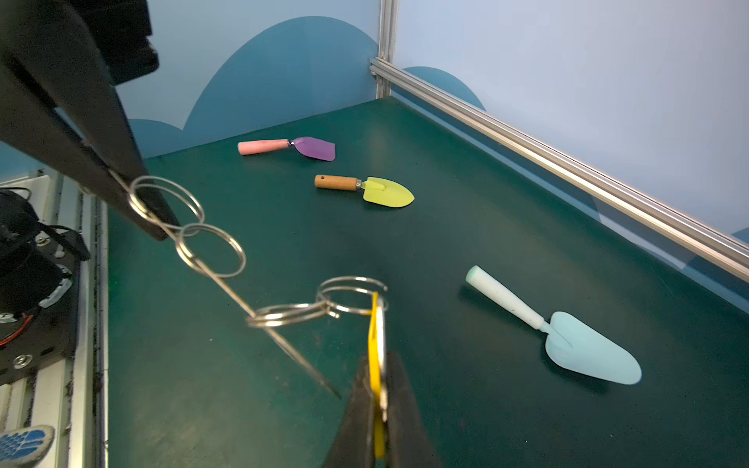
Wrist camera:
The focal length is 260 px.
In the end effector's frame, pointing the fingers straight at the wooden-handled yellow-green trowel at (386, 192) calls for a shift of 2.2 centimetres to the right and 9.9 centimetres down.
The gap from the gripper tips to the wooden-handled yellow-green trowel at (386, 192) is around 40.4 centimetres.
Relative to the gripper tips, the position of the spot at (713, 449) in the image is lower.
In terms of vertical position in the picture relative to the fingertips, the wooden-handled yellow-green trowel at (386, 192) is further up.
